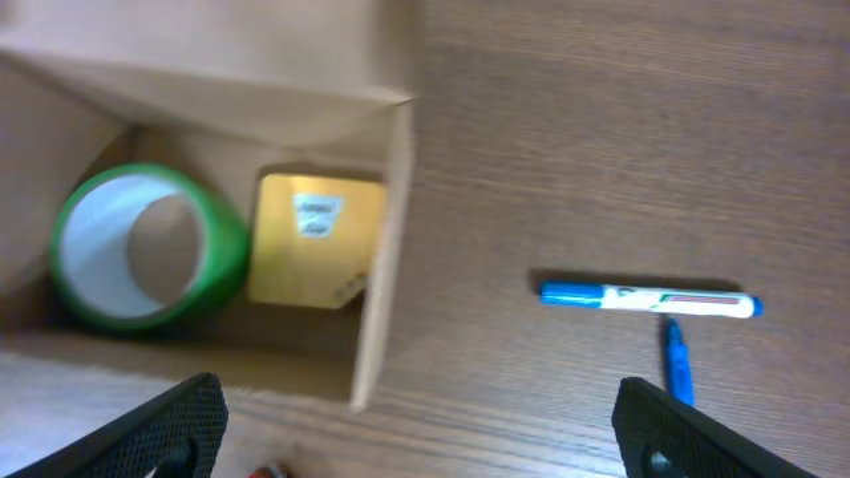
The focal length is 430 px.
[request] Which half of the photo could be discarded by mistake without losing the green tape roll, left or right?
[reply] Right.
[request] Pushing it away from the image centre, which direction does the green tape roll go: left or right?
[reply] Left.
